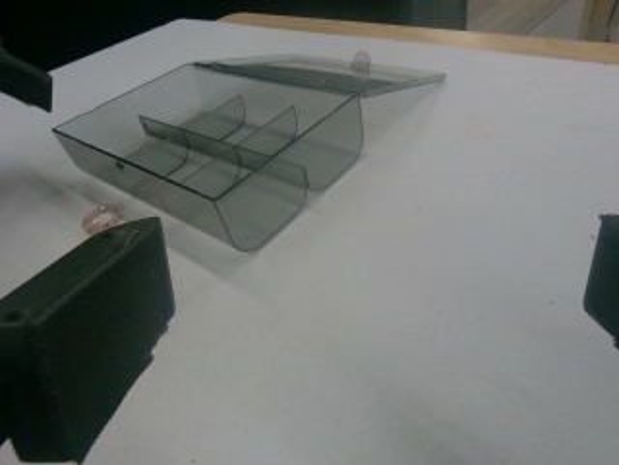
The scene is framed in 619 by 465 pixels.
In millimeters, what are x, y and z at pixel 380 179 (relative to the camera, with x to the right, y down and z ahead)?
(46, -34, 267)

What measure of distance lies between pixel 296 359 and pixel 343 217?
9.3 centimetres

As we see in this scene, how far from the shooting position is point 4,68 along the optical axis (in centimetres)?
28.6

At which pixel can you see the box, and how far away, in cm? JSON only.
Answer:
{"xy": [219, 154], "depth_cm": 29.8}

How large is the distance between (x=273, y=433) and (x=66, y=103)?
45.2 cm

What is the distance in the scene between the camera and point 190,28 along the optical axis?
2.066 feet

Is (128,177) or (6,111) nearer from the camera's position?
(128,177)

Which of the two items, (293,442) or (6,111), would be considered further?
(6,111)

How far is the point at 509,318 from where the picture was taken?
0.174 m

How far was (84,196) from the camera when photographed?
0.322 metres

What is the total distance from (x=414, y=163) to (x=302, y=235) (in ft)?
0.303

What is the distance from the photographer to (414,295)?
19.4cm

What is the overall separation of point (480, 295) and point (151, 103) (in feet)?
0.975

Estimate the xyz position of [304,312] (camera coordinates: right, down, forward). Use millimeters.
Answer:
(-2, 38, 200)

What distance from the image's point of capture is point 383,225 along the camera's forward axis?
234mm

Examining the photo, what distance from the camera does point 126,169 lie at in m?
0.257

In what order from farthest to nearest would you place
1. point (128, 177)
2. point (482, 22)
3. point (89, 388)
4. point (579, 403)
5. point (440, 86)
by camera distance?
point (482, 22)
point (440, 86)
point (128, 177)
point (579, 403)
point (89, 388)

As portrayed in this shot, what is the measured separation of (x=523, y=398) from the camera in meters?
0.148
